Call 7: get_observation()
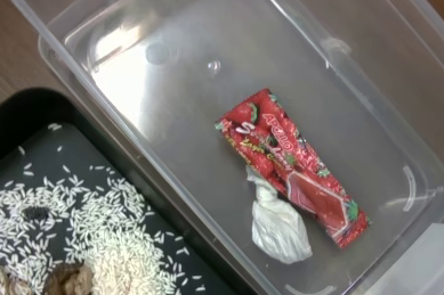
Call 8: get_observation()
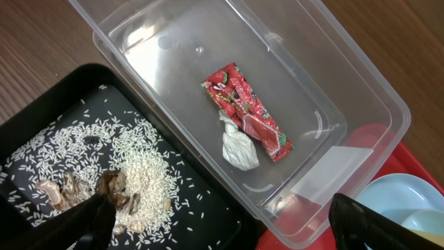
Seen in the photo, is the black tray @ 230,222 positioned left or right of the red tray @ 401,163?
left
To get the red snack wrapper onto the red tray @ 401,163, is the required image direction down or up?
down
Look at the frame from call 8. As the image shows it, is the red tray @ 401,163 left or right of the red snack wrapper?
right
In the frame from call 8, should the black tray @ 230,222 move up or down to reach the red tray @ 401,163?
up
